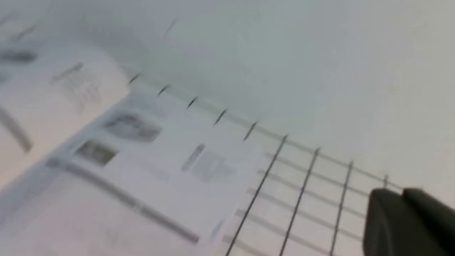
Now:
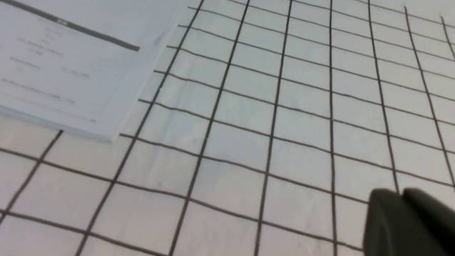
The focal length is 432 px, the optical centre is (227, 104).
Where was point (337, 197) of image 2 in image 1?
out of view
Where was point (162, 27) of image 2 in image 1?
[223, 213]
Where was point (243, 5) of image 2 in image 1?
[300, 190]
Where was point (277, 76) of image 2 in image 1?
out of view
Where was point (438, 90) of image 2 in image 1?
out of view
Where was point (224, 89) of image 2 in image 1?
out of view
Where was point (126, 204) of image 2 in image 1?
out of view
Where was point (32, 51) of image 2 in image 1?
[111, 236]
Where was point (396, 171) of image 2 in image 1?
out of view
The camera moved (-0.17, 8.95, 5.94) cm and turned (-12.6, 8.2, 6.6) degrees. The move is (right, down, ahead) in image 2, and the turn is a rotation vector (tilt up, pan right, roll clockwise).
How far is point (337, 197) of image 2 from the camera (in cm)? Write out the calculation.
In image 1: out of view, so can't triangulate
Estimated depth ≈ 31.0 cm
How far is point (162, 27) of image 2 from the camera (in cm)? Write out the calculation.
In image 1: (223, 213)
Lens distortion: small
Corrected for the turn = (223, 213) rotated by (12.6, -8.2, -6.6) degrees = (169, 120)
Disparity in y = 120 - 27 = 93 px
Pixels from centre = 120 - 104 = 16 px
Depth = (focal length × move down - pixels from centre × move ahead) / disparity = (432 × 8.95 - 16 × 5.94) / 93 = (3866.4 - 95.04) / 93 = 3771.36 / 93 = 40.6 cm
